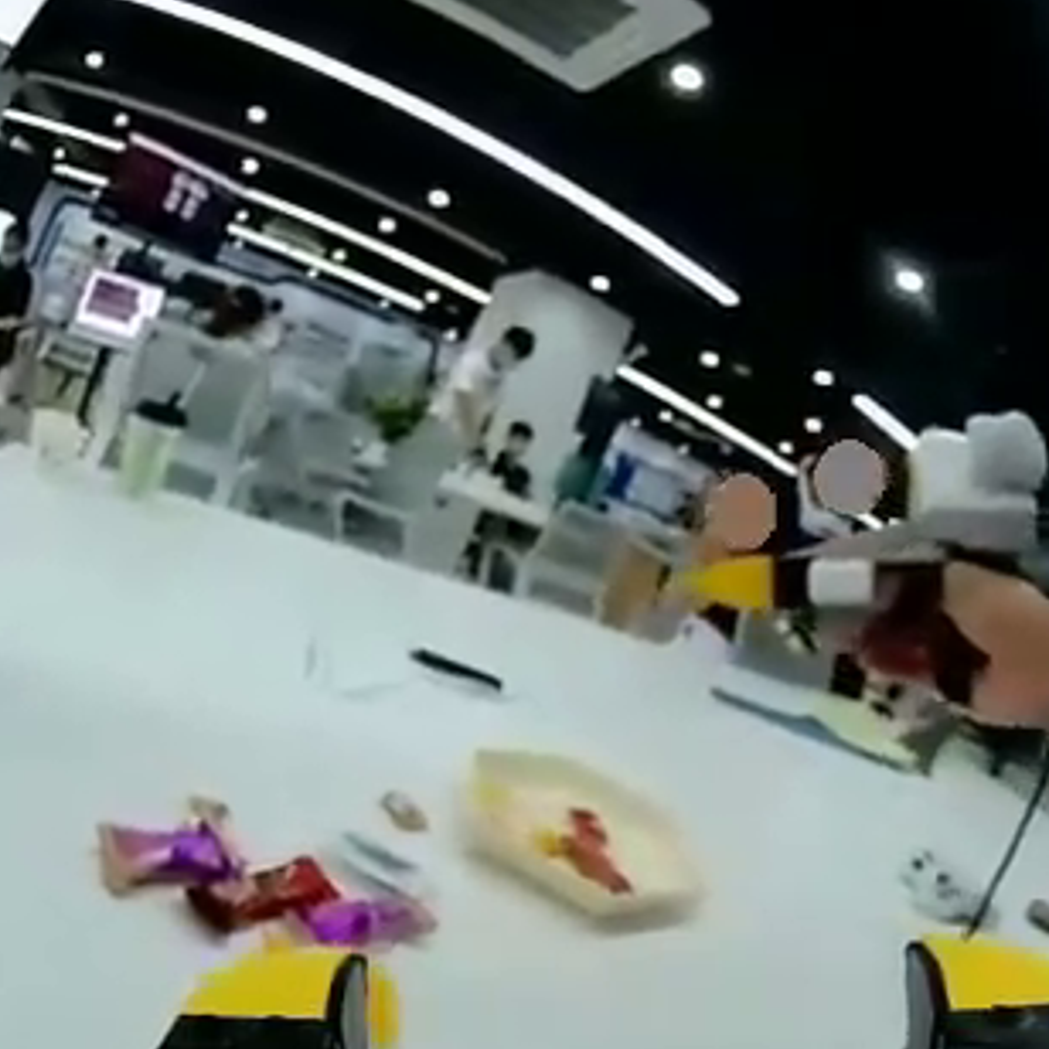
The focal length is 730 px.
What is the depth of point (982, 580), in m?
0.322
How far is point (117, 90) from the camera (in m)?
3.384
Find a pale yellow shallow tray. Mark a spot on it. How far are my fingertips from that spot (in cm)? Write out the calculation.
Where the fingertips would meet: pixel (608, 893), depth ≈ 12.4 cm
Pale yellow shallow tray: pixel (522, 795), depth ≈ 59.7 cm
Forward = object depth - fingertip depth = 59.7 - 12.4 = 47.3 cm
Right of the fingertips ≈ -8.2 cm
Down from the fingertips ≈ 10.2 cm
Straight-line distance = √(forward² + right² + down²) = √(47.3² + (-8.2)² + 10.2²) = 49.1 cm
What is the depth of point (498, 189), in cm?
458.6
